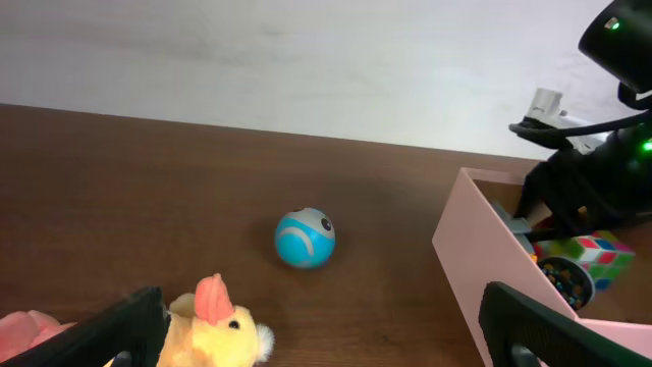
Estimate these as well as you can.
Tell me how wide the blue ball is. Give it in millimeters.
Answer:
about 55 mm
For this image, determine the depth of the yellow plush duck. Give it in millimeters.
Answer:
about 207 mm
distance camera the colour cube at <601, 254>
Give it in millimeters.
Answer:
about 325 mm
